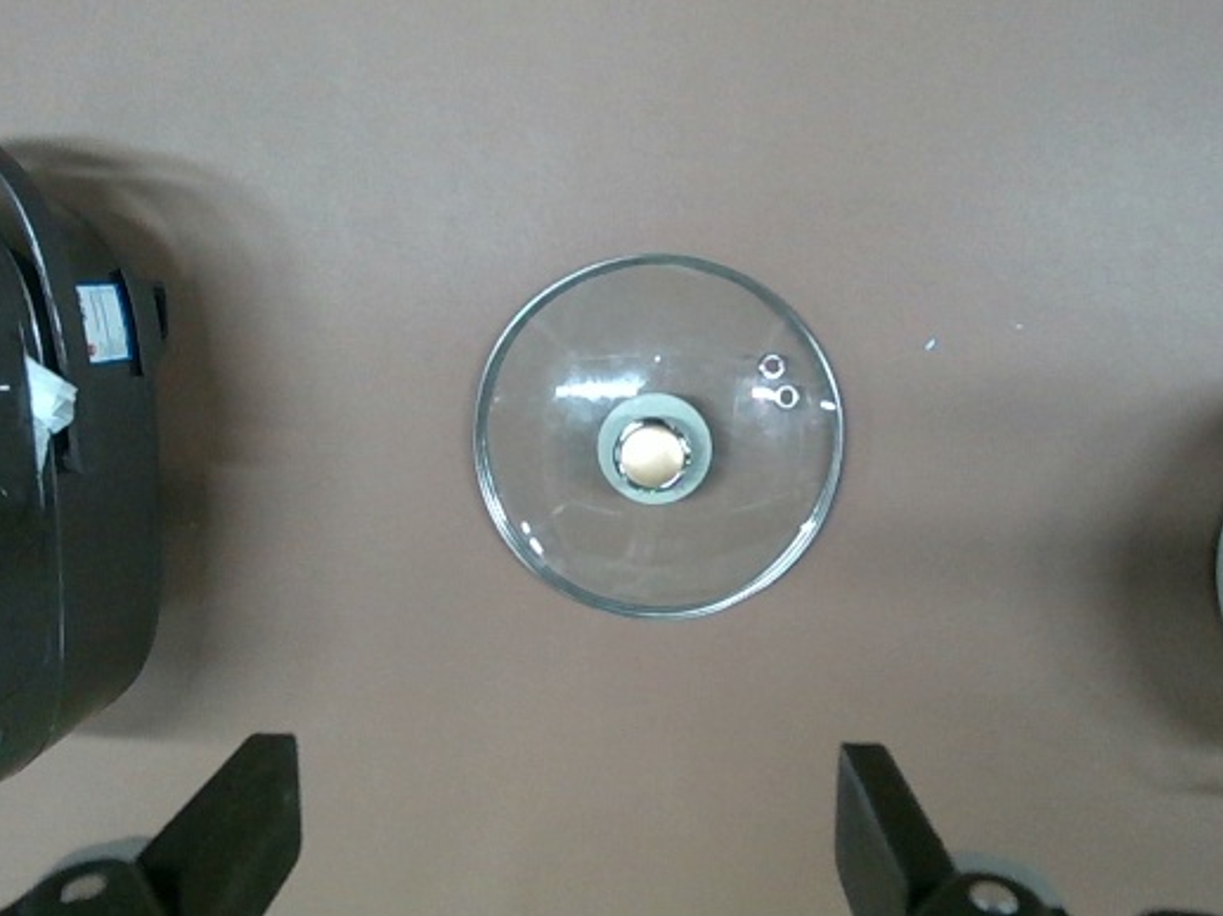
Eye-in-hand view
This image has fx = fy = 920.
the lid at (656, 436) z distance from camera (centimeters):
54.2
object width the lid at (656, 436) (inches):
9.5
